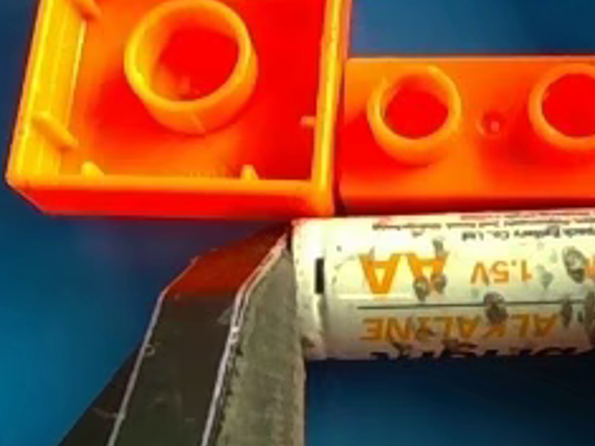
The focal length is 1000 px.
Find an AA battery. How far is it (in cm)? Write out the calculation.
Pixel: (550, 282)
Opposite edges: (543, 211), (547, 350)
Size in pixels = √((547 - 543)² + (350 - 211)²) = 139 px
True size ≈ 1.3 cm
Distance from the camera = focal length × true size / size in pixels = 1000 × 1.3 / 139 = 9.4 cm
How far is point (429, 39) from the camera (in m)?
0.115
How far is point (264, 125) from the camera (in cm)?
10.4
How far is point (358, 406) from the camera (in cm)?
10.1
